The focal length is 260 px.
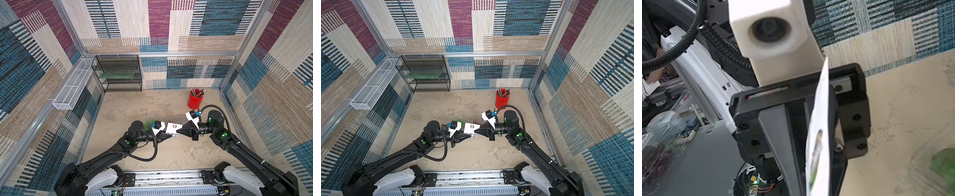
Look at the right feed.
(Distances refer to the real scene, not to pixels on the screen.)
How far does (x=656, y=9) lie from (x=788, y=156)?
375mm

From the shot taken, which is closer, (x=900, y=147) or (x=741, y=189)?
(x=900, y=147)

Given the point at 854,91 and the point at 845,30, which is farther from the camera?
the point at 845,30

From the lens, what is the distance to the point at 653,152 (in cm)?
72.4

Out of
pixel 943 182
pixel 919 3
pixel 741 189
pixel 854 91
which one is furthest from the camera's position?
pixel 919 3

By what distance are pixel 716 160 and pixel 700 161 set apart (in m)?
0.054

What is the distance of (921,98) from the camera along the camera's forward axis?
0.576 meters

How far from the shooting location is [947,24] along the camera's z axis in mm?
707

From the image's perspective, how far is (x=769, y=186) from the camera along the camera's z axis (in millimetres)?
525

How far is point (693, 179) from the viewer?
0.658 metres

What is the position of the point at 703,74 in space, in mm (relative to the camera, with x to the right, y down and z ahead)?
(-169, -39, 467)

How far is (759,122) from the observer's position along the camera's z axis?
186 mm

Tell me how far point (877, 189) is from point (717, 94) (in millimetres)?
325

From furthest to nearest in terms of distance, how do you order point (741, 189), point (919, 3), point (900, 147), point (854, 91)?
point (919, 3) → point (741, 189) → point (900, 147) → point (854, 91)

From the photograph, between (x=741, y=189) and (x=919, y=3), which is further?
(x=919, y=3)

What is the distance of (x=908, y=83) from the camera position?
2.090 feet

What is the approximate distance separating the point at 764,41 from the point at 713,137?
702mm

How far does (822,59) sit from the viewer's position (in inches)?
7.31

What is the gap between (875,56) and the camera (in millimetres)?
762

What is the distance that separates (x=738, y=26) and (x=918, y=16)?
706 millimetres

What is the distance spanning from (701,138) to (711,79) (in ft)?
1.309

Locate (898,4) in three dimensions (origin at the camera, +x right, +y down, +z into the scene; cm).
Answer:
(27.3, -23.5, 68.9)

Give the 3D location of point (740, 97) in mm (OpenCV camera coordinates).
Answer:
(-43, 0, 196)
